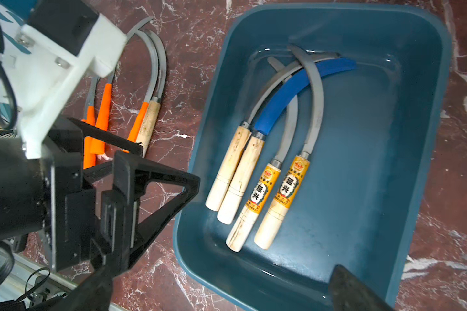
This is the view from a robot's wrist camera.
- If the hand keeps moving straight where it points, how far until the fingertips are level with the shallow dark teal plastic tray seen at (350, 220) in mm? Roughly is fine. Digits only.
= 157
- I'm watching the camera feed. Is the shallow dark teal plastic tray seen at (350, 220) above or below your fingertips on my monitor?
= above
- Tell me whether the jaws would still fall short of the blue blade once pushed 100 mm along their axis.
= yes
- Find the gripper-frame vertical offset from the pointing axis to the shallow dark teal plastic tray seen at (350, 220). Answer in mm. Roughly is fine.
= 114 down
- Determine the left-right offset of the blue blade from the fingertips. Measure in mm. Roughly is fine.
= 164 to the right
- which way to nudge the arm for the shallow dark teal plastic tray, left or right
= right
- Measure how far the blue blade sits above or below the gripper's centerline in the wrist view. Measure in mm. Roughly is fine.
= 52 up
